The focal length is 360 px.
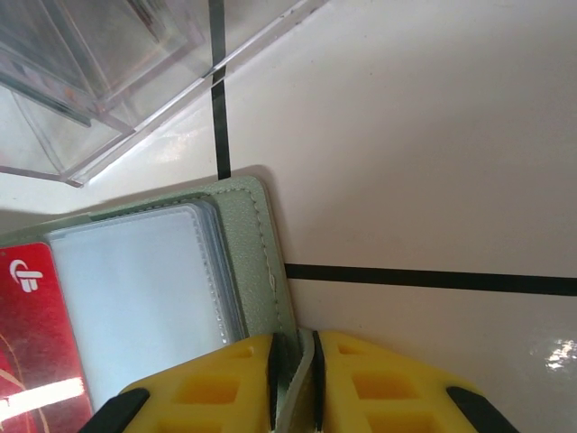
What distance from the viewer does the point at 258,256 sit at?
9.4cm

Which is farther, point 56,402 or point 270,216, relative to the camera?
point 56,402

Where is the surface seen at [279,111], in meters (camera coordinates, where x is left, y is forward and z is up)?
(0.002, 0.087, 0.027)

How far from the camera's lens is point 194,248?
0.094 m

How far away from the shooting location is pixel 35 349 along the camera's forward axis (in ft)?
0.367

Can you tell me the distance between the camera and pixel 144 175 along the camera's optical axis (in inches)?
4.09

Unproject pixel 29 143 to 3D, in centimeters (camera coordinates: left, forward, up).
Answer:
(8.6, 11.7, 2.5)

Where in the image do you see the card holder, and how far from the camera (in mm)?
(257, 244), 93 mm

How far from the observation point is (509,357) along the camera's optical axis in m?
0.080

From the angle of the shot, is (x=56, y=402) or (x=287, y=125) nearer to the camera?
(x=287, y=125)

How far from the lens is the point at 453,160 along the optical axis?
0.251 ft

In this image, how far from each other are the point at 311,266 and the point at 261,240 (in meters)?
0.015

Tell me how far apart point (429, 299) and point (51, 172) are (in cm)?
12.1

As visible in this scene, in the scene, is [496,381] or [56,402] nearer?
[496,381]

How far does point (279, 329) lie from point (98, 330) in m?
0.056

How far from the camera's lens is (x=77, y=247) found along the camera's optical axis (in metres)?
0.104

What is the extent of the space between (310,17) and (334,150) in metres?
0.030

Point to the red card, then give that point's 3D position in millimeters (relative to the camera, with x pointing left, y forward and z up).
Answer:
(32,334), at (81, 111, -36)

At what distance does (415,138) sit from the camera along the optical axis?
7.8 cm
